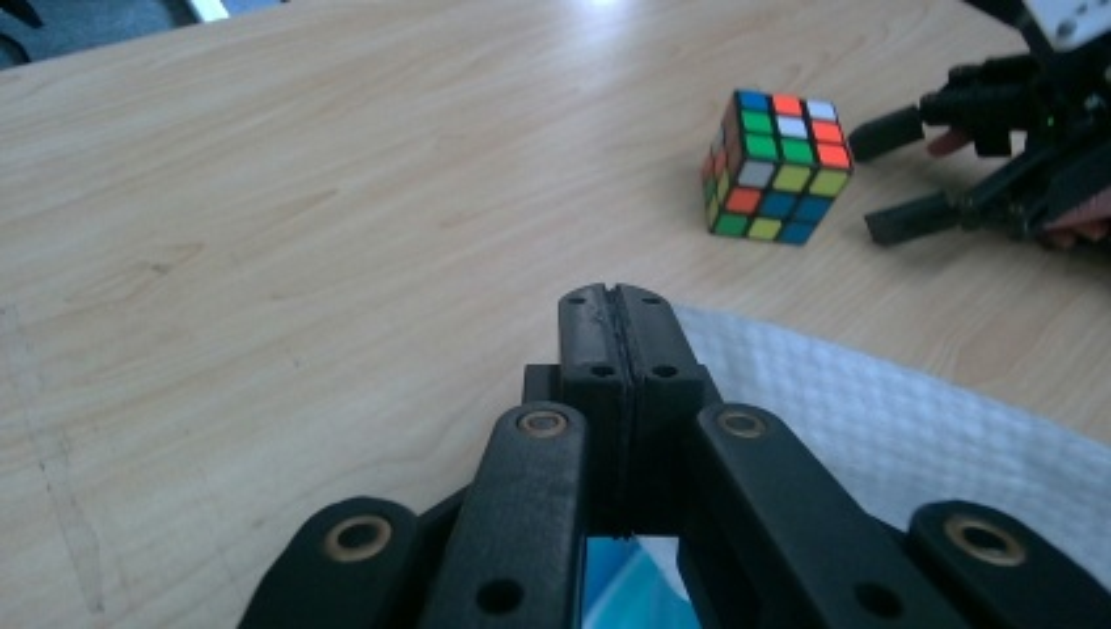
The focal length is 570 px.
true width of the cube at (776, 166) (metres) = 0.076
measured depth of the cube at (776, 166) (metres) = 0.278
